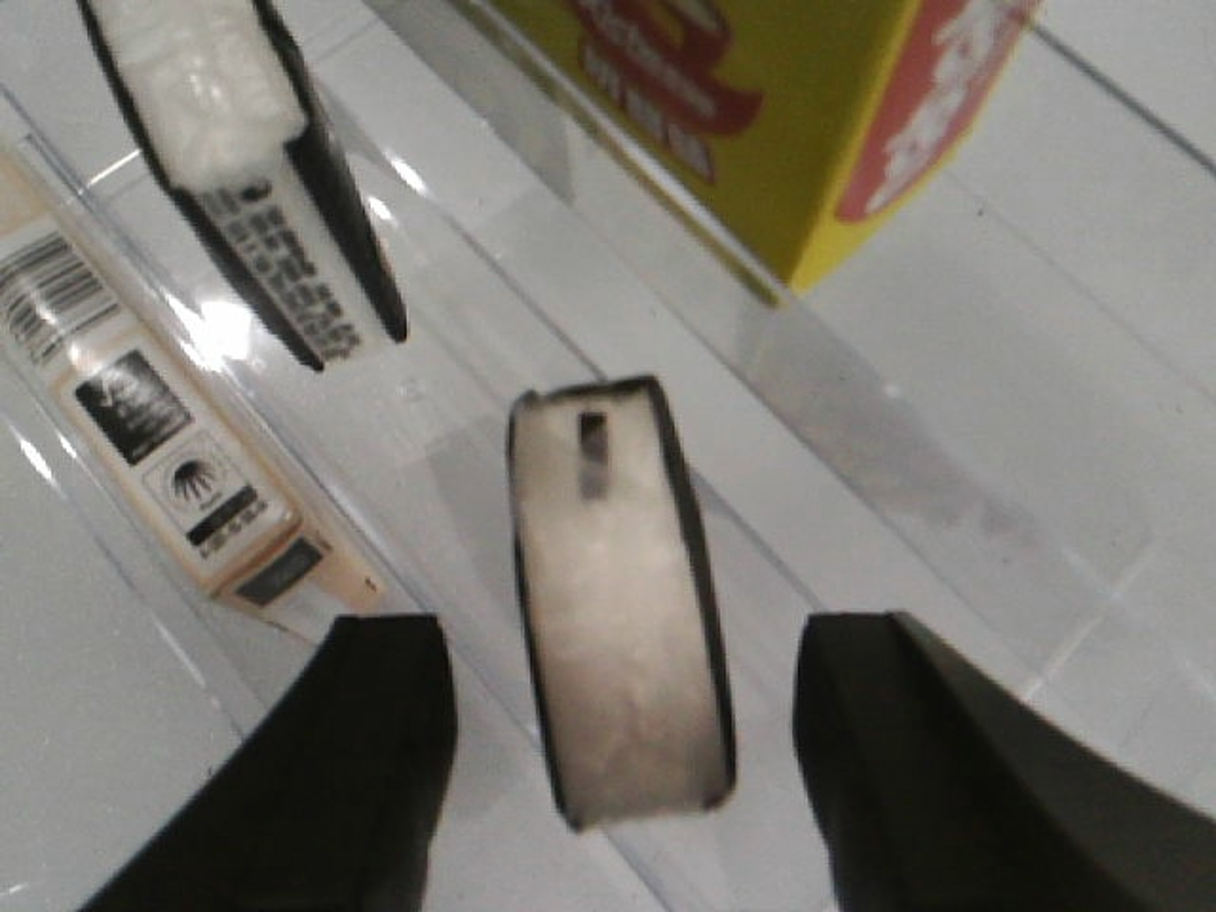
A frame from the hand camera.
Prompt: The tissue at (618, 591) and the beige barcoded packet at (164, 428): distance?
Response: approx. 116 mm

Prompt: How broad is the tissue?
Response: approx. 25 mm

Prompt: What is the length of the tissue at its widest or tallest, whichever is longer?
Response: approx. 55 mm

